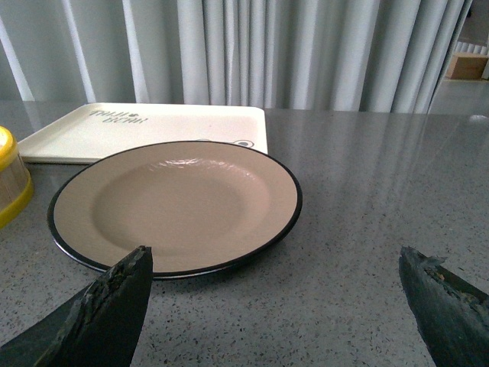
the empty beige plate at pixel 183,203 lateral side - left
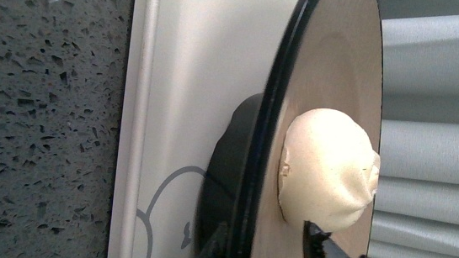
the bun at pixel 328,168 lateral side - right
